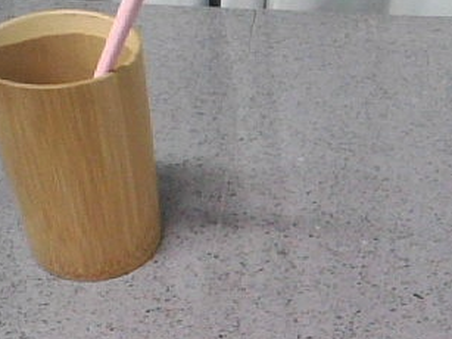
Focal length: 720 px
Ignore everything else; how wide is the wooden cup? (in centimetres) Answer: 7.7 cm.
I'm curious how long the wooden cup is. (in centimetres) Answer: 14.6 cm.
